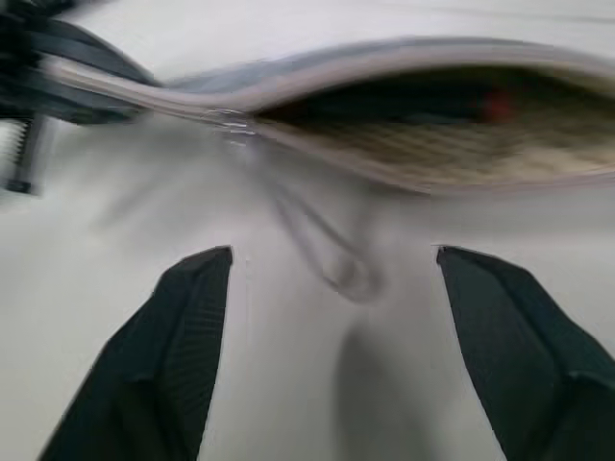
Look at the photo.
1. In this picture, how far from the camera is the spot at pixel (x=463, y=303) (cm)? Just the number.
8.6
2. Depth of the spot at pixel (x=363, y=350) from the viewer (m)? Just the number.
0.126
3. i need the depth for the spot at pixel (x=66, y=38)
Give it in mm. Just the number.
154
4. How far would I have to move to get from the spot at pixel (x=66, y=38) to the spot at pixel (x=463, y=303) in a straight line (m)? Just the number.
0.178
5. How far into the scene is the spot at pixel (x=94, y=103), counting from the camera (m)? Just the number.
0.161
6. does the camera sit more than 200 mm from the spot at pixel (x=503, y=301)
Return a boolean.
False
